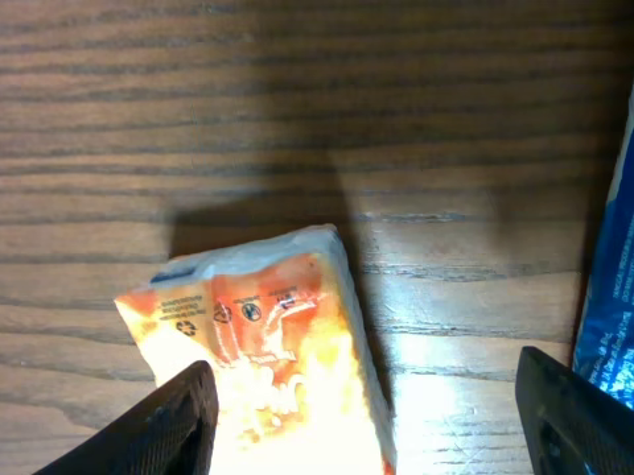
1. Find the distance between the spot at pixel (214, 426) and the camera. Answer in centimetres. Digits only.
10.0
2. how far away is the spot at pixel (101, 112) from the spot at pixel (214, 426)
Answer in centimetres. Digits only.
8.4
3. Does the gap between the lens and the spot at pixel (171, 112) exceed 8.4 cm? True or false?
true
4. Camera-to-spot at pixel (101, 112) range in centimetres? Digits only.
11.7
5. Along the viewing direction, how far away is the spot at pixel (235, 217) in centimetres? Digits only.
12.0
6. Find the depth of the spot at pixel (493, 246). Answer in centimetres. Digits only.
11.3
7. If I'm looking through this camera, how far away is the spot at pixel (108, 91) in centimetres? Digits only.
11.4
